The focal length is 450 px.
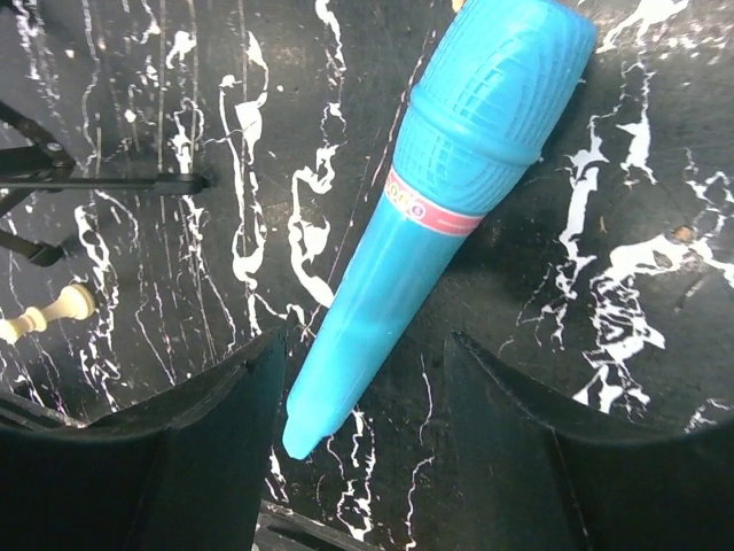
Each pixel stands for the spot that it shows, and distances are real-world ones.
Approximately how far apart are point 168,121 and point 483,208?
173 millimetres

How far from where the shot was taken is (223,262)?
0.815 ft

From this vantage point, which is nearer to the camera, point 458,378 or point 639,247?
point 458,378

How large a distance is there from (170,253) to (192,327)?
1.93 inches

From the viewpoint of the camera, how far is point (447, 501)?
0.793ft

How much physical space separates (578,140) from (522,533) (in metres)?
0.13

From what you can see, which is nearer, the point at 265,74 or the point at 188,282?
the point at 265,74

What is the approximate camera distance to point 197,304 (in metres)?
0.27

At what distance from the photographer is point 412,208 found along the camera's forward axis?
147 millimetres

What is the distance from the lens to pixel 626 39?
0.14 metres

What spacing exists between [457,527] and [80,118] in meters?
0.31

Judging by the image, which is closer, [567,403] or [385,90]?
[567,403]

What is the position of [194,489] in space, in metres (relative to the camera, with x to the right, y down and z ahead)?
(-0.028, 0.034, 0.072)

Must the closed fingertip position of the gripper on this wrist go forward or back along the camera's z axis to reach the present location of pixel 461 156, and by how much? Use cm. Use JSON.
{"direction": "back", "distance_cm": 1.9}

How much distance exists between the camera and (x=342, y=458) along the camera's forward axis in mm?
266

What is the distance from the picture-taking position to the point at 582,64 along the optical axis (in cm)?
12.2

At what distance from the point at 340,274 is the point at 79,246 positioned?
0.20 m

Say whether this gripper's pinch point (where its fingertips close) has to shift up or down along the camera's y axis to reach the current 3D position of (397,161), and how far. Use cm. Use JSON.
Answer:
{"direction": "up", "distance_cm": 5.8}

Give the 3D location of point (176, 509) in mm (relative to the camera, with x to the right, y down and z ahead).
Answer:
(-28, 34, 65)

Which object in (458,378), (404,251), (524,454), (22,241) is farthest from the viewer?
(22,241)

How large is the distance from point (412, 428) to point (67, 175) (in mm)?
236

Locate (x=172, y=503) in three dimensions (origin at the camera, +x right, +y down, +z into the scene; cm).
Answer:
(-2.8, 3.2, 6.4)

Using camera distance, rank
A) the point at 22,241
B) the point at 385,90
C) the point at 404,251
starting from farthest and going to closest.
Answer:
the point at 22,241
the point at 385,90
the point at 404,251

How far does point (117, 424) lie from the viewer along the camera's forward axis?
0.234ft

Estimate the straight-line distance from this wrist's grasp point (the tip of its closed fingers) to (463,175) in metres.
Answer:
0.06

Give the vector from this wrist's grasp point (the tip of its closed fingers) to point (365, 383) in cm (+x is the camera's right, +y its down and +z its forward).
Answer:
(0.0, 2.8, 5.6)

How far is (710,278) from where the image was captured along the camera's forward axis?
0.498 ft
